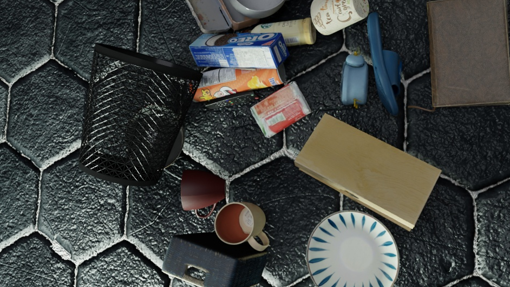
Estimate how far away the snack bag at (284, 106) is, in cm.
106.5
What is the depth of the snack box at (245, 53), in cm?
106.1
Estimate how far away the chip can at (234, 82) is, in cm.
109.1
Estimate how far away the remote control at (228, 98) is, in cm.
110.2
